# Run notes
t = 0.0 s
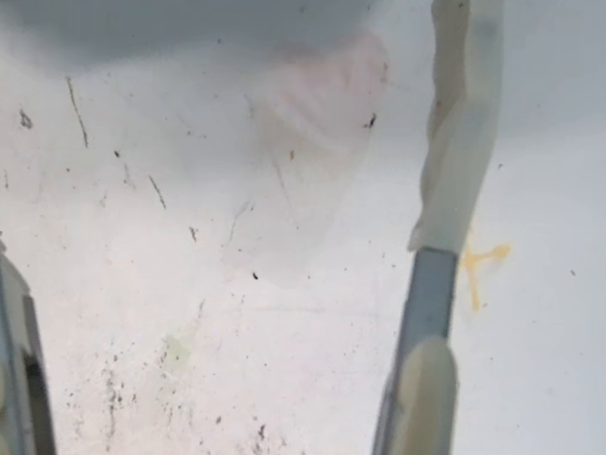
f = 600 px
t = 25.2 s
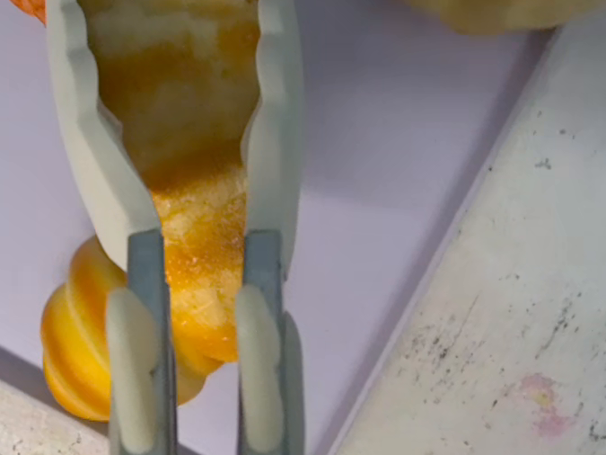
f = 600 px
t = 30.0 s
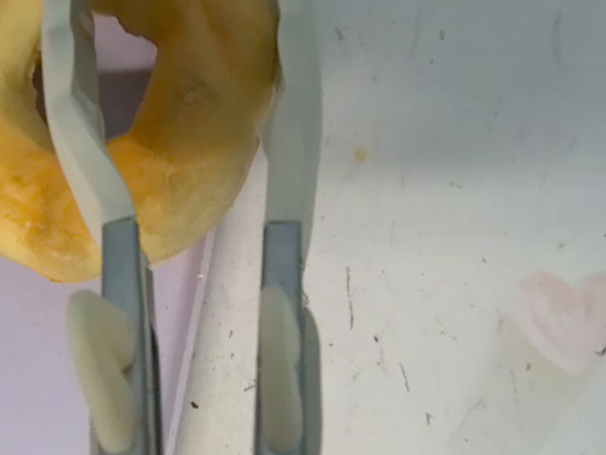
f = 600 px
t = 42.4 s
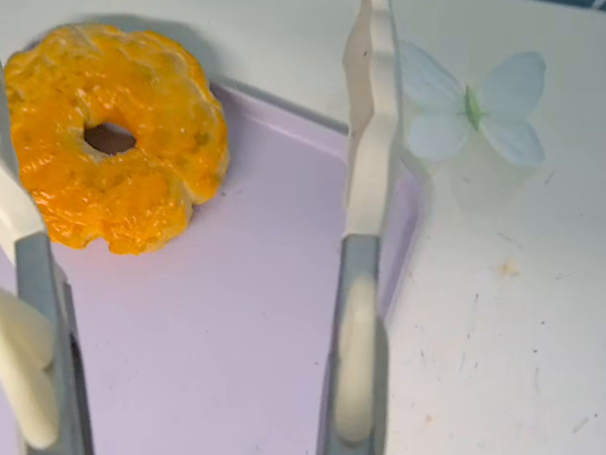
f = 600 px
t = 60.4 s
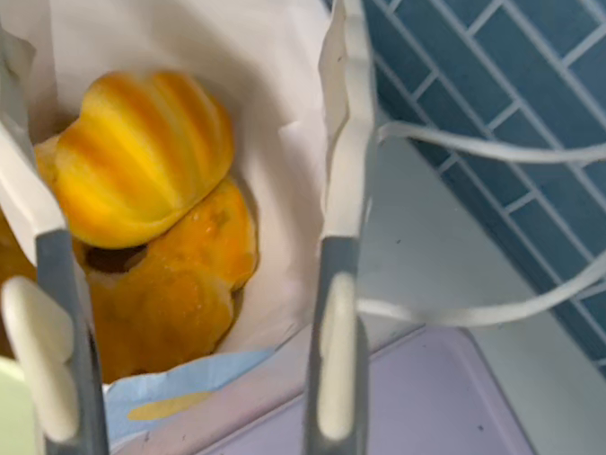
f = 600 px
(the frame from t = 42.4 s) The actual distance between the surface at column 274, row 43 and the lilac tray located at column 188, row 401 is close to 0.236 m.
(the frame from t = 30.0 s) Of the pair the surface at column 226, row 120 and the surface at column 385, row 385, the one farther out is the surface at column 385, row 385.
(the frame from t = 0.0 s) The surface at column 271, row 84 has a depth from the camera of 0.186 m.
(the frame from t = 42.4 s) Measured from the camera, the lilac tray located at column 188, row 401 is 0.332 m away.
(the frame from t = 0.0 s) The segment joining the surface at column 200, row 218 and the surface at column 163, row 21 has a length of 0.053 m.
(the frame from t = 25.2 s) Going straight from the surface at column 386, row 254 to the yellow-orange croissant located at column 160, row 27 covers 0.147 m.
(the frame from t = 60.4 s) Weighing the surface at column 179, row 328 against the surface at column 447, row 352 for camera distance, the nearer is the surface at column 179, row 328.
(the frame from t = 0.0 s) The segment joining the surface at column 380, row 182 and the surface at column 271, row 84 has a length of 0.043 m.
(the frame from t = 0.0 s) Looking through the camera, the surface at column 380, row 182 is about 0.195 m away.
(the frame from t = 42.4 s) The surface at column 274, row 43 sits 0.436 m from the camera.
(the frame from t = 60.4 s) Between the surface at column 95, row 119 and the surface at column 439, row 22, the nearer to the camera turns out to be the surface at column 95, row 119.
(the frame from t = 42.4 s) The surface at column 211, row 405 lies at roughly 0.334 m from the camera.
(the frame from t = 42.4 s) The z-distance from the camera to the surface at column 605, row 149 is 0.448 m.
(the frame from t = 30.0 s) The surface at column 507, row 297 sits 0.214 m from the camera.
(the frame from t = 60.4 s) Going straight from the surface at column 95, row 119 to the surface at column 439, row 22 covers 0.356 m.
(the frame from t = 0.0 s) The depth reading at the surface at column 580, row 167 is 0.211 m.
